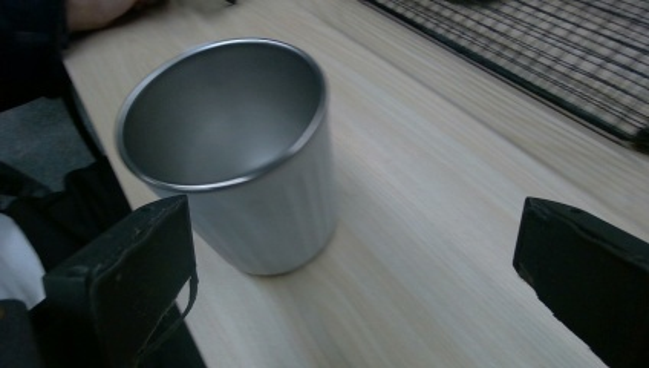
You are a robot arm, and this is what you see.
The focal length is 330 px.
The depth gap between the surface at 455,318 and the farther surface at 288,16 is 0.185 metres.
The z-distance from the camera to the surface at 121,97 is 0.311 metres.
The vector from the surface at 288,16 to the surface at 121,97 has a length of 0.188 metres.
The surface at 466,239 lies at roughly 0.197 metres from the camera.
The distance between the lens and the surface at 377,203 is 0.217 metres.
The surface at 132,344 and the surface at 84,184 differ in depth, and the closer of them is the surface at 132,344.
